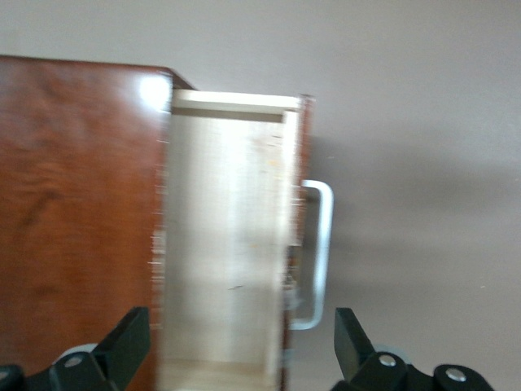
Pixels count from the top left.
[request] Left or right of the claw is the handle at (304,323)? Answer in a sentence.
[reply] The lateral correction needed for the handle at (304,323) is to the right.
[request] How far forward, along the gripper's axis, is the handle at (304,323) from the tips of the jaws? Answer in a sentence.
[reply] The approach depth from the fingertips to the handle at (304,323) is about 189 mm.
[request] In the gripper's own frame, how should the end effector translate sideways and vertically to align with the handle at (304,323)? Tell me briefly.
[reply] Go 58 mm to the right and 98 mm down.
